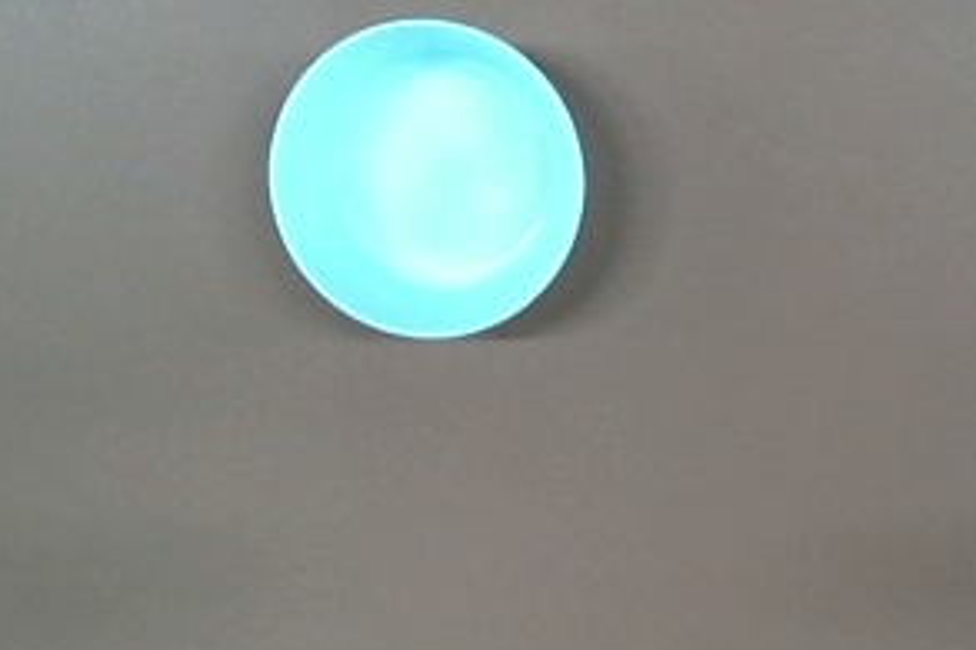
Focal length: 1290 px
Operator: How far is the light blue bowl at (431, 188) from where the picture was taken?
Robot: 526mm
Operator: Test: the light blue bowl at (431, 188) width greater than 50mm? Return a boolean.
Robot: True
